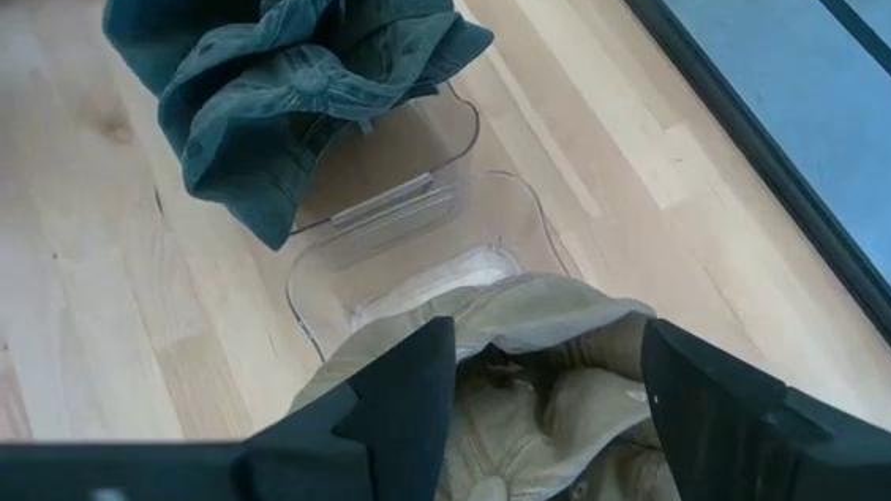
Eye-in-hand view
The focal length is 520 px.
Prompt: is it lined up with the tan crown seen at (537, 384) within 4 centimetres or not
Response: No

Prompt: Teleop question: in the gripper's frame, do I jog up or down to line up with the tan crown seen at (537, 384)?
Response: Down

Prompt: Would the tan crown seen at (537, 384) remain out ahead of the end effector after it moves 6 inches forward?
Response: No

